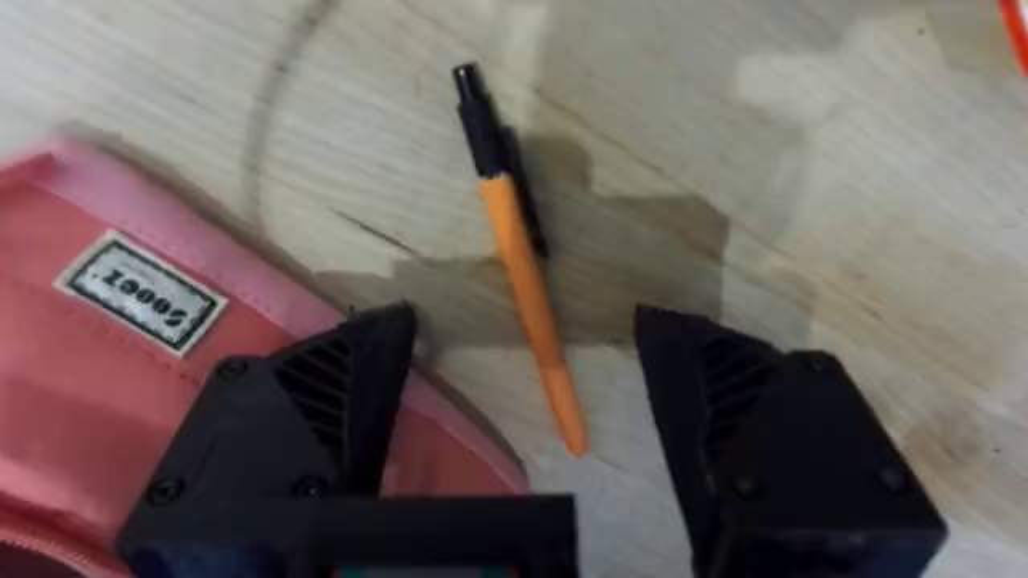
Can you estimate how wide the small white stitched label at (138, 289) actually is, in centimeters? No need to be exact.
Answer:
2 cm
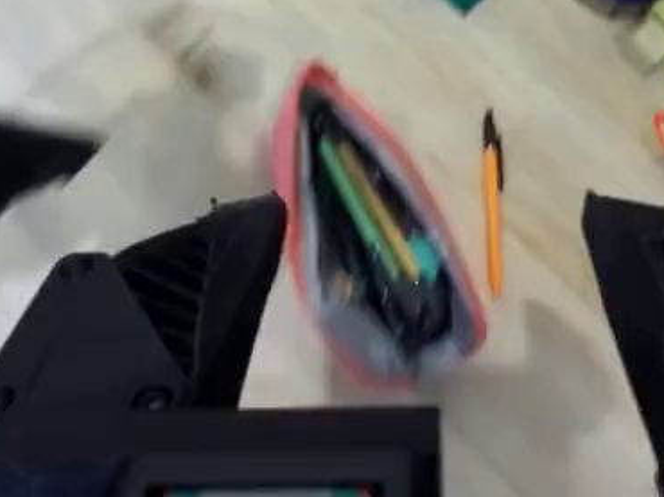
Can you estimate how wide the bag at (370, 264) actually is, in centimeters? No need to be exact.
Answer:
10 cm
